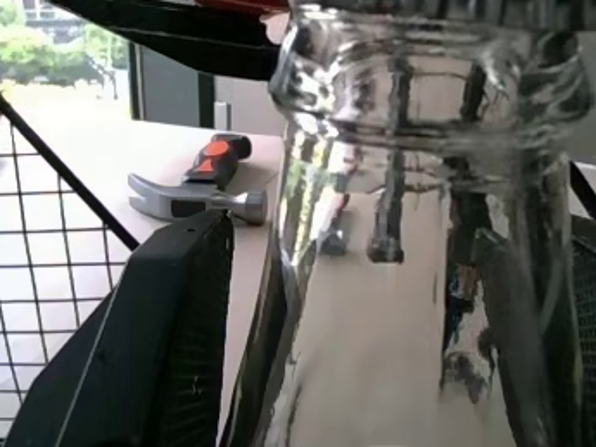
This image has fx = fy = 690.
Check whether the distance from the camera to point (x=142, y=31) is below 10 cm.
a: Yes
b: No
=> b: No
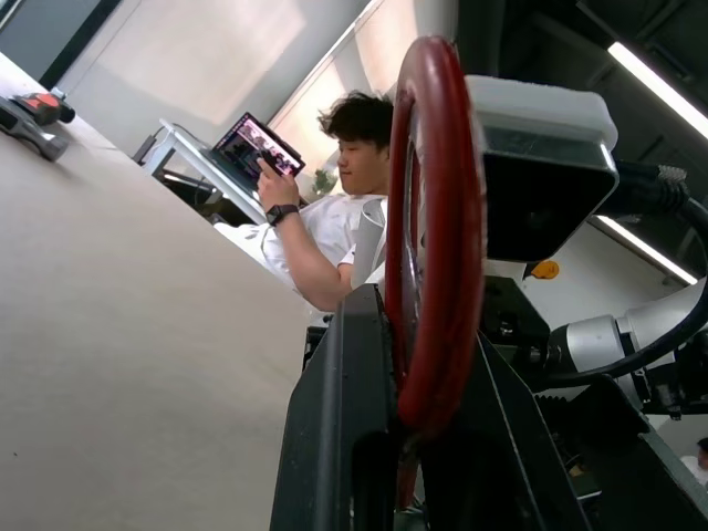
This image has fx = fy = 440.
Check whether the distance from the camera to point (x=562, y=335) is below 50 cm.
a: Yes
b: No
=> a: Yes
